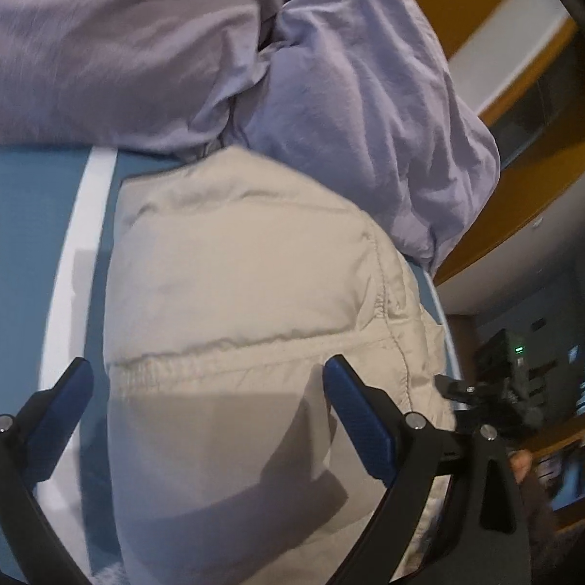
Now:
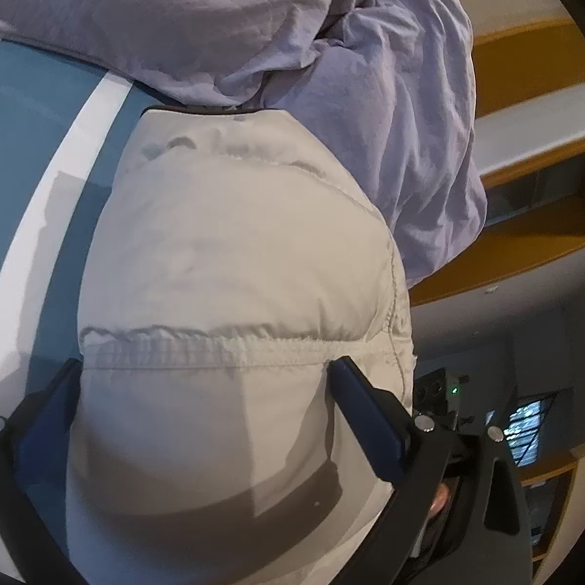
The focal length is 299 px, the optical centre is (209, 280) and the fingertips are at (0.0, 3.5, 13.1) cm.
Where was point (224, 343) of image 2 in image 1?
[195, 359]
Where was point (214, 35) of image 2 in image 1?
[166, 87]
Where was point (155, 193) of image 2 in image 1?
[134, 254]
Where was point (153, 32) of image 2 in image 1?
[114, 104]
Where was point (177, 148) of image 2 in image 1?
[145, 213]
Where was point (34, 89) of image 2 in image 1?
[35, 185]
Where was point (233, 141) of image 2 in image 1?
[187, 194]
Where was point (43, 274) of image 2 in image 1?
[80, 333]
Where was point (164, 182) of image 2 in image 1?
[139, 243]
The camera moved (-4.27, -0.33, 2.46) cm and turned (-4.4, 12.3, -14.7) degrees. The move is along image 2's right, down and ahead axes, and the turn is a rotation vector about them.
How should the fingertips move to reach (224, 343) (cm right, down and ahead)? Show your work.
Match in image 1: (195, 359)
Lens distortion: small
Corrected for the turn = (195, 359) rotated by (4.4, -12.3, 14.7) degrees = (113, 323)
Parallax in x = 113 - 224 = -111 px
Pixels from centre = 113 - 209 = -96 px
Depth = (focal length · move right - pixels from centre · move ahead) / parallax = (299 · (-4.27) - (-96) · 2.46) / (-111) = (-1276.73 - (-236.16)) / (-111) = -1040.57 / (-111) = 9.4 cm
Right of the camera = (x - centre x) · depth / focal length = (224 - 209) · 9.4 / 299 = 0.5 cm
Down from the camera = (y - centre y) · depth / focal length = (343 - 280) · 9.4 / 299 = 2.0 cm
Offset = (right, down, depth) - fingertips = (0.5, 2.0, 9.4) - (0.0, 3.5, 13.1) = (0.5, -1.5, -3.7) cm
Would the fingertips close on that exact spot? no
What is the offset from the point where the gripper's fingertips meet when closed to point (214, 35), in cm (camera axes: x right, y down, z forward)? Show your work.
Match in image 1: (166, 87)
Lens distortion: significant, but it mostly cancels in the depth
Corrected for the turn = (166, 87) rotated by (4.4, -12.3, 14.7) degrees = (154, 31)
Parallax in x = 154 - 214 = -60 px
Pixels from centre = 154 - 209 = -55 px
Depth = (focal length · move right - pixels from centre · move ahead) / parallax = (299 · (-4.27) - (-55) · 2.46) / (-60) = (-1276.73 - (-135.3)) / (-60) = -1141.43 / (-60) = 19.0 cm
Right of the camera ≈ 0.4 cm
Down from the camera ≈ -20.8 cm
Offset = (right, down, depth) - fingertips = (0.4, -20.8, 19.0) - (0.0, 3.5, 13.1) = (0.4, -24.3, 5.9) cm
Would the fingertips close on that exact spot? no
